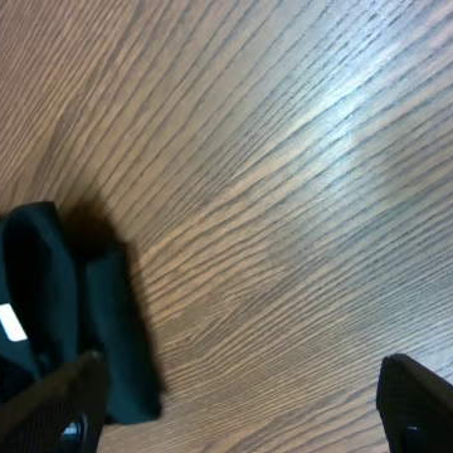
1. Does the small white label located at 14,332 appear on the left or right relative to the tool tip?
left
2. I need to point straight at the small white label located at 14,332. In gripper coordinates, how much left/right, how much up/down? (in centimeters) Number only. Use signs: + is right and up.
-17.2, -13.0
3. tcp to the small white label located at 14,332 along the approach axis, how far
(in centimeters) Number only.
17.1
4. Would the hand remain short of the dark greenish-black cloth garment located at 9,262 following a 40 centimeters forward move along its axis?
No
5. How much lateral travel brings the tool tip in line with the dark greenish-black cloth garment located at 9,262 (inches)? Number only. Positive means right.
-6.9
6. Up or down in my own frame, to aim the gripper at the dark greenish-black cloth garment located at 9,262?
down
